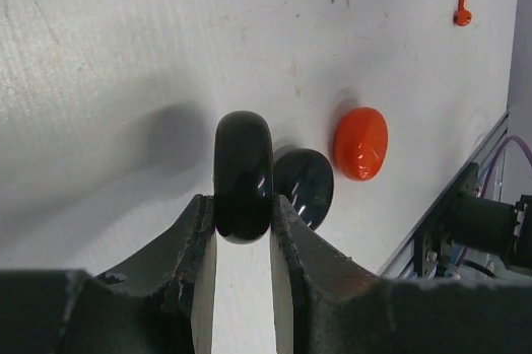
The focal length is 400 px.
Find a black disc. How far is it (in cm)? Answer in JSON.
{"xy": [242, 142], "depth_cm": 13.2}
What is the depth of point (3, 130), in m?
0.117
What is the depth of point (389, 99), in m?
0.310
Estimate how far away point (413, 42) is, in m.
0.327
